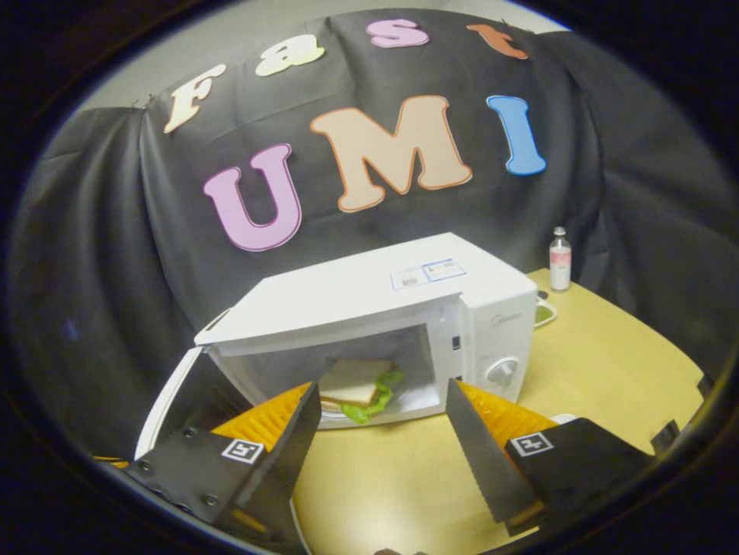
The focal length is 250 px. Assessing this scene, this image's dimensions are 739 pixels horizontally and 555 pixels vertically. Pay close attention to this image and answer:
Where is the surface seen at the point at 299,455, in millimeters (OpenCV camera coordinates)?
(-33, 92, 81)

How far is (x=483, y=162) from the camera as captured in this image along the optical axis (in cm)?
56.0

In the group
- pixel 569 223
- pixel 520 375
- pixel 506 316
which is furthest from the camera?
pixel 569 223

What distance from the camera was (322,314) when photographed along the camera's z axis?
266 mm

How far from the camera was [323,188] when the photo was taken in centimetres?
59.6

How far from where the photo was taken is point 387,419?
1.095 feet

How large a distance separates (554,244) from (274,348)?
2.248 ft

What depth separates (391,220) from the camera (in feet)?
2.069

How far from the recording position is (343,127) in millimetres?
524

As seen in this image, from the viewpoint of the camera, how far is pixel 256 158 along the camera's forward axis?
1.820 feet

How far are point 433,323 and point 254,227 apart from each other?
0.587 m

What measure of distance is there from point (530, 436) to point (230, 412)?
359mm

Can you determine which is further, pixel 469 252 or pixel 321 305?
pixel 469 252

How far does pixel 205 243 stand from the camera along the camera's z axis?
641 millimetres

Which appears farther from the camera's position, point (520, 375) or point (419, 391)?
point (419, 391)

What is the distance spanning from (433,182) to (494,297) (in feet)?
1.576

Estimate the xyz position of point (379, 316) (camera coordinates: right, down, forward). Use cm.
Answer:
(1.0, 4.4, 24.6)

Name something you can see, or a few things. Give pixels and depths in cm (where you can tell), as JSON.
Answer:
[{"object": "counter", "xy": [600, 362]}, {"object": "bottle", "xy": [559, 259], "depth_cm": 50.8}]
